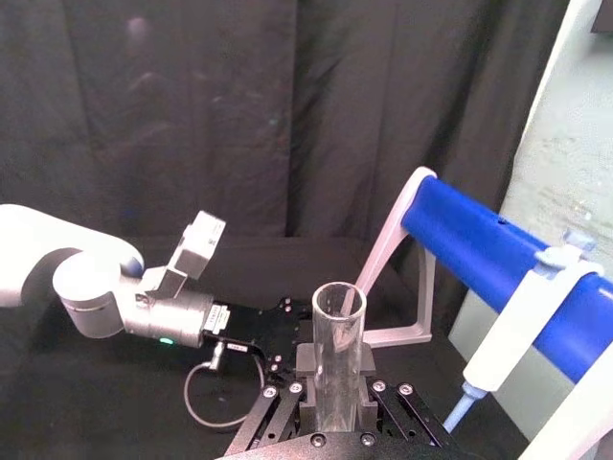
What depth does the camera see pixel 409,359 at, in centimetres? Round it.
The camera is 56 cm from pixel 409,359.
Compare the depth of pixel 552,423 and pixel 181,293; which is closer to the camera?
Pixel 552,423 is closer.
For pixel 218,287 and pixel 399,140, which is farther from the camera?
I think pixel 399,140.
